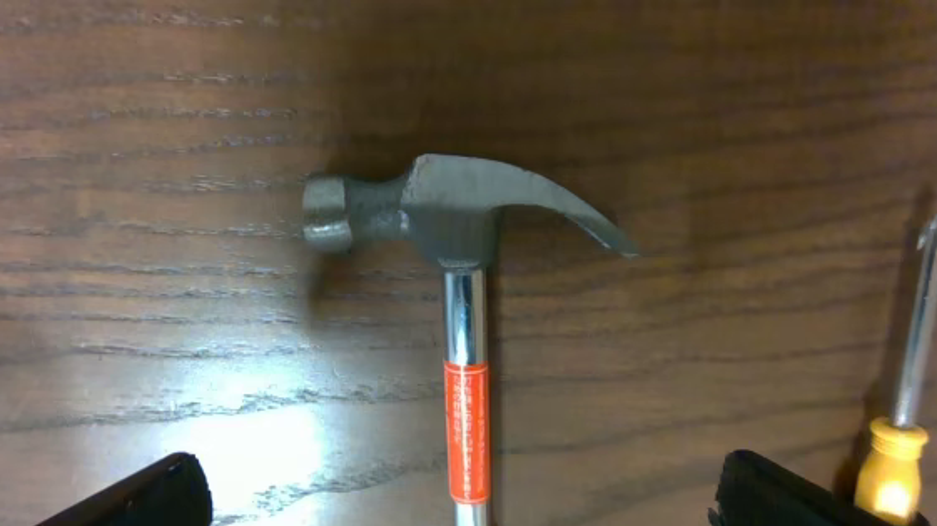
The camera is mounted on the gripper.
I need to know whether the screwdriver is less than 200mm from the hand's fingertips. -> Yes.
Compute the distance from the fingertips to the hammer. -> 54mm.
